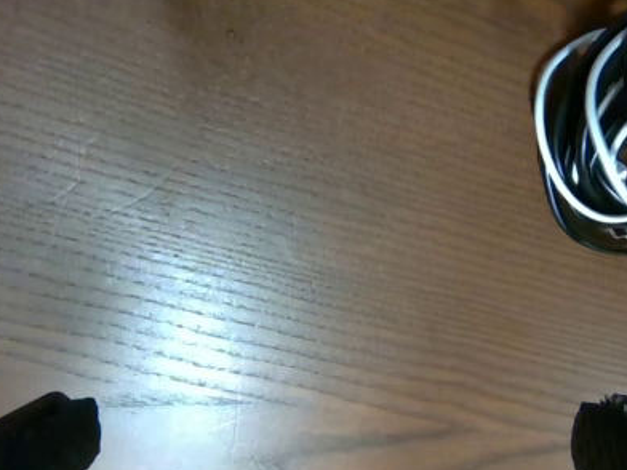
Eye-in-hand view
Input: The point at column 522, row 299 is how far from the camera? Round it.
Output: Approx. 23 centimetres
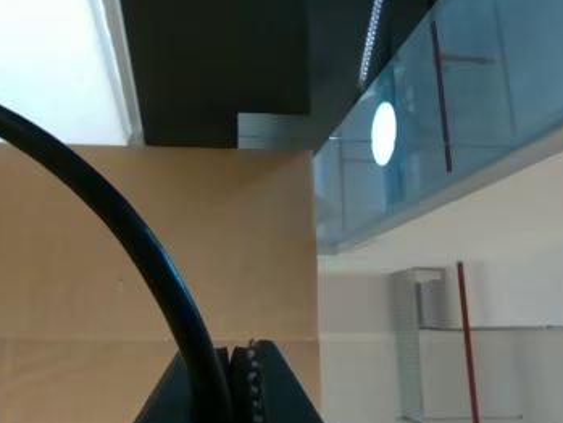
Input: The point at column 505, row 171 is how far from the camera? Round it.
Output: Approx. 146 centimetres
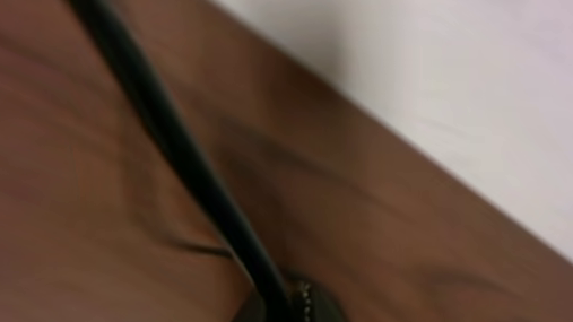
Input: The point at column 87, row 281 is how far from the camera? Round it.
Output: Approx. 23 centimetres
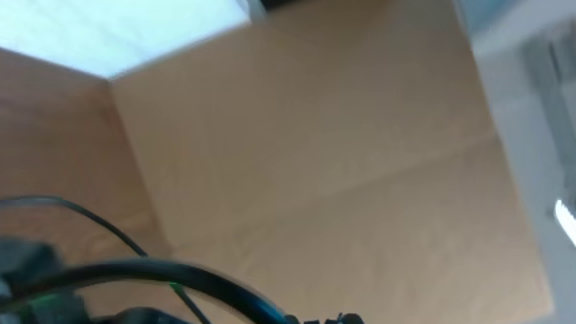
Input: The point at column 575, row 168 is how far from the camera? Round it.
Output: Approx. 287 centimetres
